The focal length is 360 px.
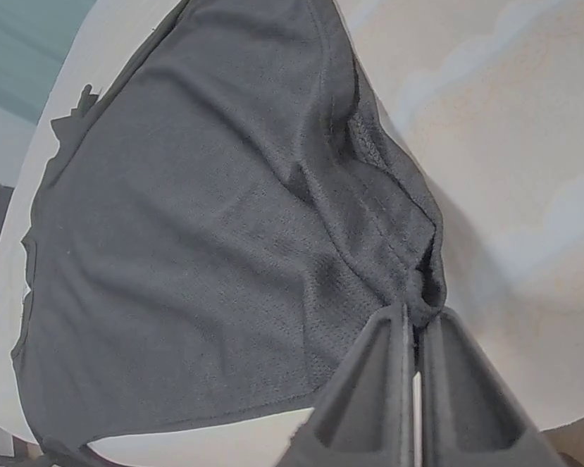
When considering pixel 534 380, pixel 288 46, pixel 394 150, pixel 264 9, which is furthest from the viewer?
pixel 264 9

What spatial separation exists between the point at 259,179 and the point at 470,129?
0.113m

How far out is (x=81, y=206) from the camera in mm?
390

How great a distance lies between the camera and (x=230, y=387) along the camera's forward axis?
0.615 ft

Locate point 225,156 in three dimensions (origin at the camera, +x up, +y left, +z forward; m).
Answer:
(0.044, 0.040, 0.220)

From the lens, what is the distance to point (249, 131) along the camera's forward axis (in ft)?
0.655

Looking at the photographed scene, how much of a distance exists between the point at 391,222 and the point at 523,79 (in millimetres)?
72

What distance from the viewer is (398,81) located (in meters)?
0.146

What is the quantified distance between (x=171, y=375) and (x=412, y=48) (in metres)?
0.222

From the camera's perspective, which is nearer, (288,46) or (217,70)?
(288,46)

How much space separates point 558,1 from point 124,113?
0.399 meters

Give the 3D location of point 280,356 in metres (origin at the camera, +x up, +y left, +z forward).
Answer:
(-0.054, 0.007, 0.167)

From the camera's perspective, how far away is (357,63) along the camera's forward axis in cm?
16.6

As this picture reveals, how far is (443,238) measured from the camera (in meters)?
0.120

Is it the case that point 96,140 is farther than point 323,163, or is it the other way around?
point 96,140

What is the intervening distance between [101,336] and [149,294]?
80 mm

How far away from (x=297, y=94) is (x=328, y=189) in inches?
2.70

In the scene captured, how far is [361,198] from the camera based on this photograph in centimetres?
13.8

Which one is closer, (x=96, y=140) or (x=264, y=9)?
(x=264, y=9)

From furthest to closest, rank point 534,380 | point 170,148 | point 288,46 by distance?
point 170,148 > point 288,46 > point 534,380

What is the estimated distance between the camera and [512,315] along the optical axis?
10.2 cm

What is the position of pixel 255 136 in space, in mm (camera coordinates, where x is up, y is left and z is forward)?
(50, 21, 195)

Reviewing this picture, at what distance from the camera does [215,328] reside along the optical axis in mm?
201
